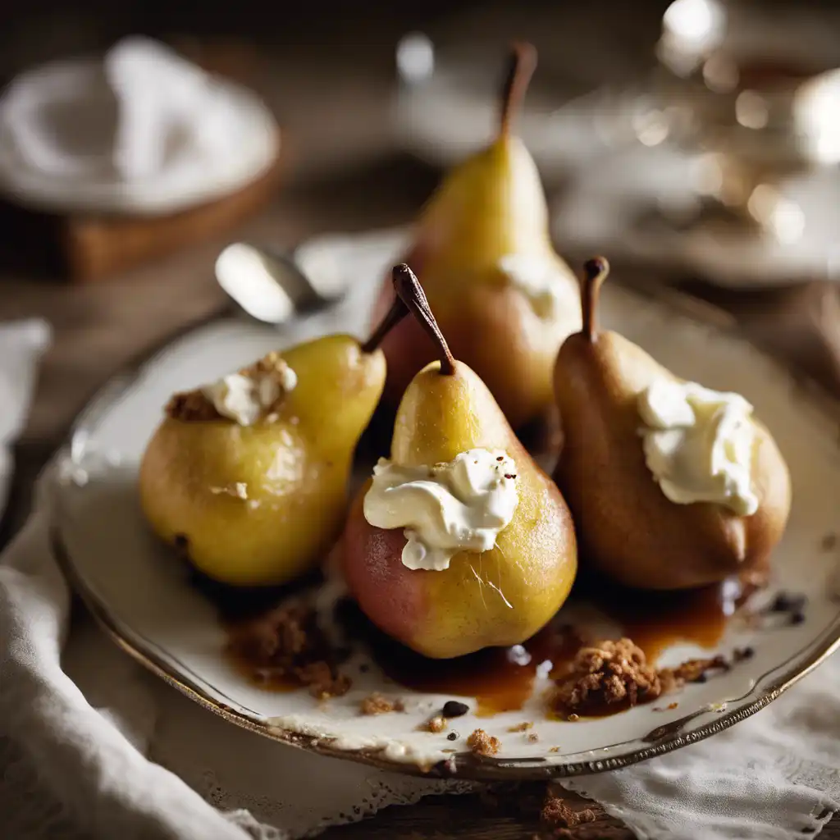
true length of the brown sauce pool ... 0.158 m.
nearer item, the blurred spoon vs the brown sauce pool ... The brown sauce pool.
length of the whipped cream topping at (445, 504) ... 0.045 m.
